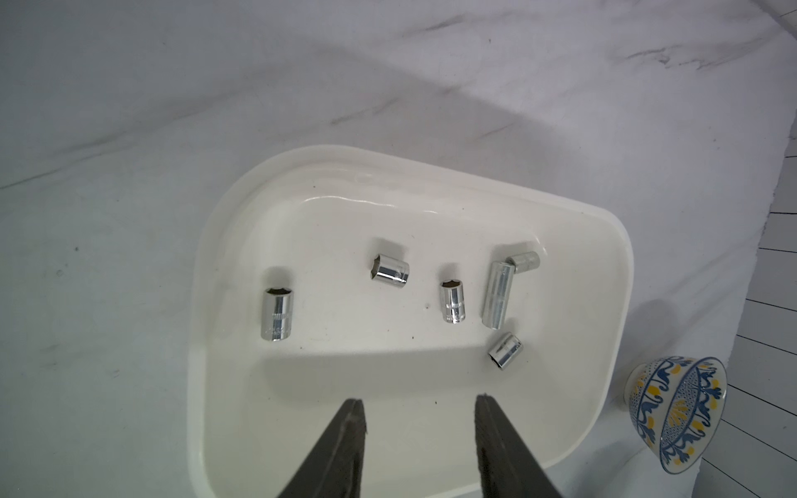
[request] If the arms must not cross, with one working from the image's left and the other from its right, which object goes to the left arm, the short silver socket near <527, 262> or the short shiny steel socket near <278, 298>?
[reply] The short shiny steel socket.
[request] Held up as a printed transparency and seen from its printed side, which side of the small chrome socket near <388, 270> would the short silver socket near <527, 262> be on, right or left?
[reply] Right.
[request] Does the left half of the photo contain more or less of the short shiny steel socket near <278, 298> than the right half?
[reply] More.
